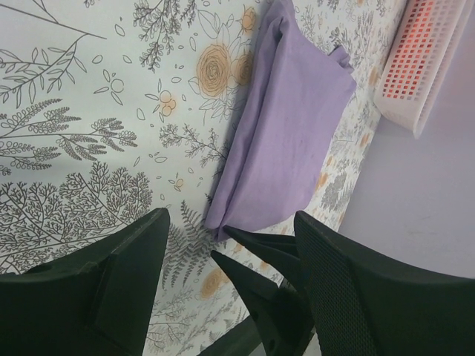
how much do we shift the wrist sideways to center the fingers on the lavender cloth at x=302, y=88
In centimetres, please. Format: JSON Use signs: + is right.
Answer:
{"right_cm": 7.5}
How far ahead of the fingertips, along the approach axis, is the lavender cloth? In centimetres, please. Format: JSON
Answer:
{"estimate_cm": 18.8}
